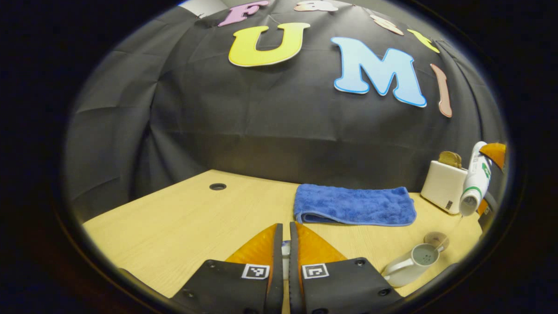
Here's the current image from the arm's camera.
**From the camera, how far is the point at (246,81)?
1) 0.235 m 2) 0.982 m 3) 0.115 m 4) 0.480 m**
4

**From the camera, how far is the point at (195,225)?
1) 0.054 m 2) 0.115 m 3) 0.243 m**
3

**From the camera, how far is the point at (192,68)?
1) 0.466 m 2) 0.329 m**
1

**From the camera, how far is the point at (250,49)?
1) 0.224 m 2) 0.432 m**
2

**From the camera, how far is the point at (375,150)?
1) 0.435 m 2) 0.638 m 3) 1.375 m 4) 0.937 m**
1

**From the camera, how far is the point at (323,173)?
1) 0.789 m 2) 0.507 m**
2

